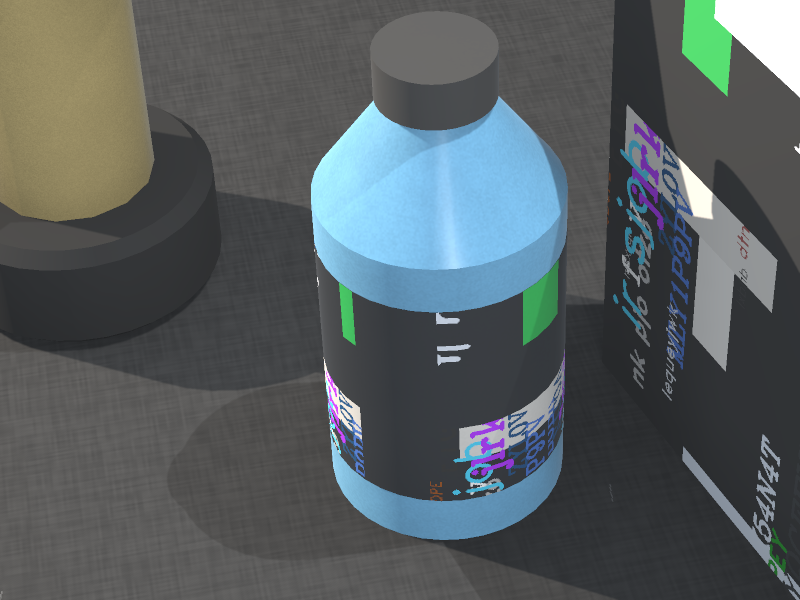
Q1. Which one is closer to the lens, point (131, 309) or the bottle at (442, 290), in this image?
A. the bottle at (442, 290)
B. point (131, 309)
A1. A

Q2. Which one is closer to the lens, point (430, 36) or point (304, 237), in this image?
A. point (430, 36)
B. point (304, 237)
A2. A

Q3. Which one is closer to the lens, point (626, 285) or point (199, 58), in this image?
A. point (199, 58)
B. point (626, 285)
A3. B

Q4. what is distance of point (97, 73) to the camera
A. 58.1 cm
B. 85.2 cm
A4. A

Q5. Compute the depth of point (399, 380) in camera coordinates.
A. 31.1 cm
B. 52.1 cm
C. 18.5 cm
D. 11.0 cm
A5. B

